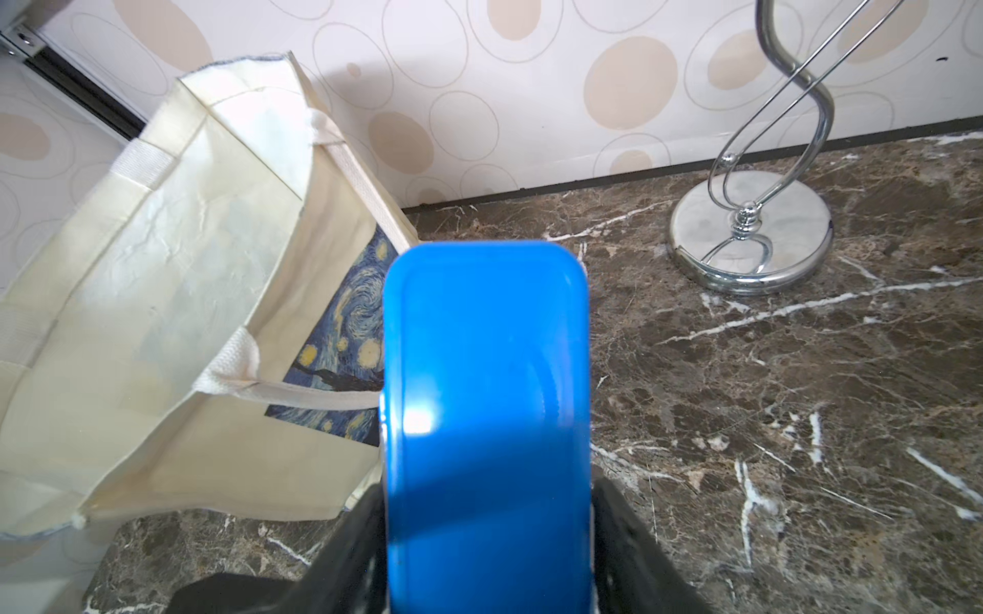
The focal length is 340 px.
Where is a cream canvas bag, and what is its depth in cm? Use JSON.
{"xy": [237, 226], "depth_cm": 39.4}
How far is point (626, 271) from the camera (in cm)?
41.0
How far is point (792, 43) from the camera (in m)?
0.35
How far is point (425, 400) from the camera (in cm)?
7.7
